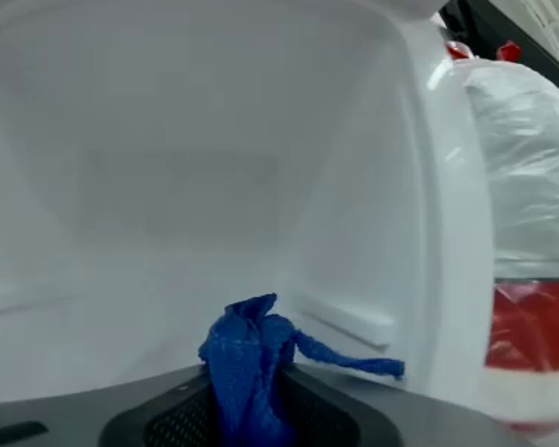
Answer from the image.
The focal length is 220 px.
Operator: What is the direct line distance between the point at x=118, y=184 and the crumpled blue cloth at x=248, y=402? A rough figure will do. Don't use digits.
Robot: Two hundred fourteen millimetres
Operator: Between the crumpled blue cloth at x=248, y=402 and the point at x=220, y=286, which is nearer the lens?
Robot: The crumpled blue cloth at x=248, y=402
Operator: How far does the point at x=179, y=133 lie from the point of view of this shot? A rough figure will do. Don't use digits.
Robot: Two hundred two millimetres
